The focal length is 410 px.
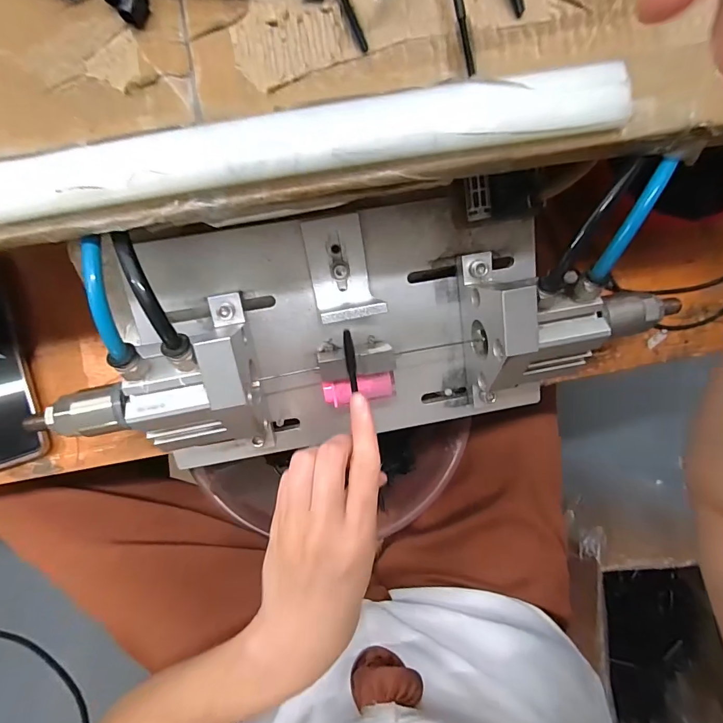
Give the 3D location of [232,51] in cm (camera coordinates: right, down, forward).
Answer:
(-6.0, -14.4, 19.0)

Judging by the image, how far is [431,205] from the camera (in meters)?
0.28

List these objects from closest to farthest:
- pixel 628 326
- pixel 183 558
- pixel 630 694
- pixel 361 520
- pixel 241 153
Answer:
pixel 241 153 < pixel 361 520 < pixel 628 326 < pixel 183 558 < pixel 630 694

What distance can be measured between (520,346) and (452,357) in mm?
74

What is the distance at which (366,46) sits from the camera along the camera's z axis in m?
0.19

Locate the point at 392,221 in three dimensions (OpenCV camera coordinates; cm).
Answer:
(2.0, -9.3, 27.5)

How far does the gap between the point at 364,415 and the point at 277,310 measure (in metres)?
0.10

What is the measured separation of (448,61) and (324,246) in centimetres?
11.7

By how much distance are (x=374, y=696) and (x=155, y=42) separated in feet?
1.30

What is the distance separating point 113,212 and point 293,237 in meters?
0.11

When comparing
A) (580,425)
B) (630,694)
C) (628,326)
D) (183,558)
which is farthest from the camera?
(630,694)

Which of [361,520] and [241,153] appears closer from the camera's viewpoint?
[241,153]

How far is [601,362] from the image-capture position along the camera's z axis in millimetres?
334

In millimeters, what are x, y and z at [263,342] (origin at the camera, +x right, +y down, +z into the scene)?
(-68, -12, 279)

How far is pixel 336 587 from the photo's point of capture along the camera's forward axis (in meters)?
0.21

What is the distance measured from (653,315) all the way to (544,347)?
0.08 m

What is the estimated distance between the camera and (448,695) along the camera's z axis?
30.7cm

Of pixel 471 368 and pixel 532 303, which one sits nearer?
pixel 532 303

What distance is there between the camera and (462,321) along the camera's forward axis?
0.29 m

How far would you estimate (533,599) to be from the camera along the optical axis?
42.2 cm

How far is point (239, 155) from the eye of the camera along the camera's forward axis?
0.570 feet

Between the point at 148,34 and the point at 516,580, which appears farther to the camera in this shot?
the point at 516,580

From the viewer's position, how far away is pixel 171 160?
0.562 ft
